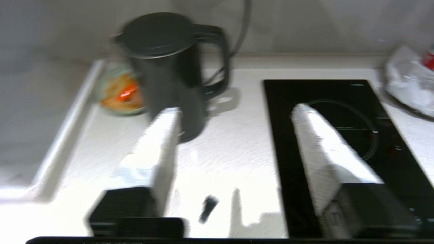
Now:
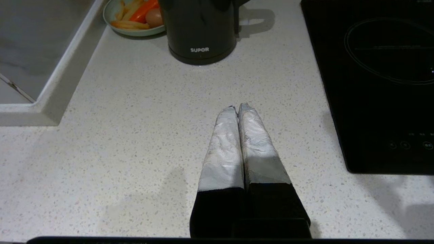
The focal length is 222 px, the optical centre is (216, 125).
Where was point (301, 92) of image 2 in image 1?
[258, 170]
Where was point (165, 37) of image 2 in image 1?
[147, 115]
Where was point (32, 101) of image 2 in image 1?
[29, 187]
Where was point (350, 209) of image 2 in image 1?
out of view
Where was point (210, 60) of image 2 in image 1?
[184, 140]
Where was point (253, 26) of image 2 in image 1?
[222, 104]
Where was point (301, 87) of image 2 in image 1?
[258, 165]
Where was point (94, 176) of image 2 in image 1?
out of view
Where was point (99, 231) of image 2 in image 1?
out of view
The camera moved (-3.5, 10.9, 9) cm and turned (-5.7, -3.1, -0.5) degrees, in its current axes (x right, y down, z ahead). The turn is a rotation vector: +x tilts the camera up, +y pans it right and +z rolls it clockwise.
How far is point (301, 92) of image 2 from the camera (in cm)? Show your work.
In image 1: (258, 170)
Lens distortion: small
Without the rotation = (258, 170) rotated by (5.7, 3.1, 0.5) degrees = (270, 148)
Shift in y = 148 - 92 = 56 px
Pixels from centre = 148 - 125 = 23 px
Depth = (focal length × move down - pixels from centre × move ahead) / shift = (222 × 10.9 - 23 × 9) / 56 = (2419.8 - 207) / 56 = 2212.8 / 56 = 39.5 cm
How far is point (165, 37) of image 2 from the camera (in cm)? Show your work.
In image 1: (147, 115)
Lens distortion: small
Without the rotation = (147, 115) rotated by (5.7, 3.1, 0.5) degrees = (160, 92)
Shift in y = 92 - 37 = 55 px
Pixels from centre = 92 - 125 = -33 px
Depth = (focal length × move down - pixels from centre × move ahead) / shift = (222 × 10.9 - (-33) × 9) / 55 = (2419.8 - (-297)) / 55 = 2716.8 / 55 = 49.4 cm
